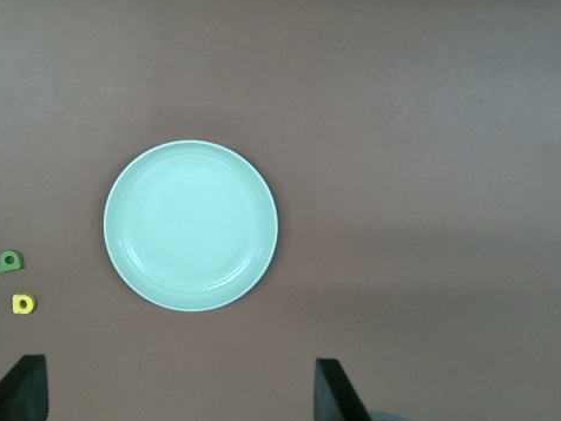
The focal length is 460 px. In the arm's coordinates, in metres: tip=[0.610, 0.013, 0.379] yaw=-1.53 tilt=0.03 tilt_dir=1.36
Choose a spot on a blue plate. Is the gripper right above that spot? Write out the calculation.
Blue plate: pixel (190, 211)
Where the gripper would land: (212, 218)
Error right in the picture ≈ -0.026 m
Error up in the picture ≈ 0.008 m
Picture right, in the arm's axes = (cos(yaw), sin(yaw)) = (cos(-1.53), sin(-1.53)) = (0.041, -0.999)
Picture up, in the arm's axes = (-sin(yaw), cos(yaw)) = (0.999, 0.041)
Move = error right × picture right + error up × picture up = -0.026 × (0.041, -0.999) + 0.008 × (0.999, 0.041) = (0.007, 0.026) m
New position = tip + move = (0.610, 0.013) + (0.007, 0.026) = (0.617, 0.039) m
Distance to move = √(0.007² + 0.026²) = 0.027 m
Lined up (within 0.02 m)? 0.027 ≥ 0.02, so no
